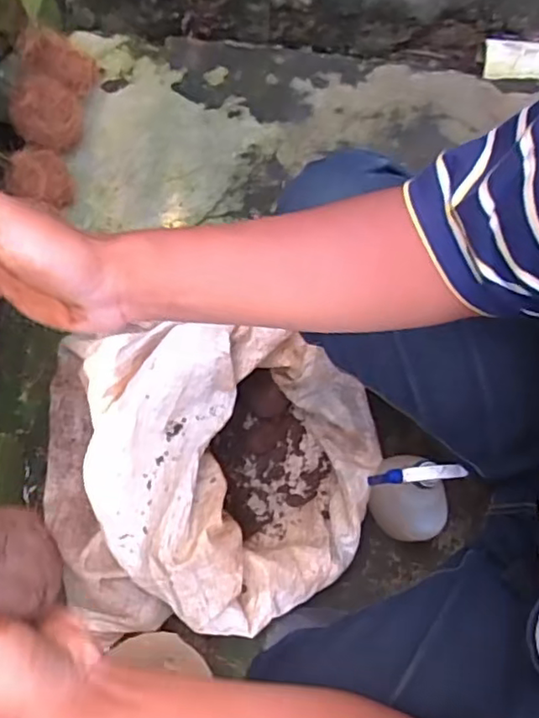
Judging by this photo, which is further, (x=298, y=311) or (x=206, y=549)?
(x=206, y=549)

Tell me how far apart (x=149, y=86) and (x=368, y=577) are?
2.781 ft

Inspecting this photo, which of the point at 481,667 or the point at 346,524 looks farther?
the point at 346,524

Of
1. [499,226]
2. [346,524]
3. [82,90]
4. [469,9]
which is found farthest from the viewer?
[469,9]

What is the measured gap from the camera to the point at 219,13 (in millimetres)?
1147

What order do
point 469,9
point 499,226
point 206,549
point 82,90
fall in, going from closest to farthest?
point 499,226 < point 206,549 < point 82,90 < point 469,9

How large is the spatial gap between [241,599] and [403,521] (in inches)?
8.59

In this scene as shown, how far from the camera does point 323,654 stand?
0.46m

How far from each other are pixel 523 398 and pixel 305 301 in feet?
0.78

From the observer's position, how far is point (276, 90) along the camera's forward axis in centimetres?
105.3

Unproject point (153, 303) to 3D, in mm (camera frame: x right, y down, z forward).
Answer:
(-71, -33, 376)

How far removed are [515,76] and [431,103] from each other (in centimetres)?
20.6

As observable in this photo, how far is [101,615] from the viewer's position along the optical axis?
73.6 centimetres

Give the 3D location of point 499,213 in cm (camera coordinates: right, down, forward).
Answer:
(13.4, -8.3, 36.0)

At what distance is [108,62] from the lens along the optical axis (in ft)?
3.49

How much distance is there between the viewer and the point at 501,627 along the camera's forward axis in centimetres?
47.6

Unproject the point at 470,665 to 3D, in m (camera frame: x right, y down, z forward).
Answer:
(0.158, 0.241, 0.454)

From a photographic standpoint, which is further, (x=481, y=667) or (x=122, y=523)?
(x=122, y=523)

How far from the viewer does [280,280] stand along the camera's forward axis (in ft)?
1.28

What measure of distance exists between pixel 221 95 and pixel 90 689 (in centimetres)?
95.3

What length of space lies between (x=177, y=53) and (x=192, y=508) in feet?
2.56

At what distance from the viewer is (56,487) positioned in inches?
30.32

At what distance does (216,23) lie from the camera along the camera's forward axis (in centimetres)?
115.6
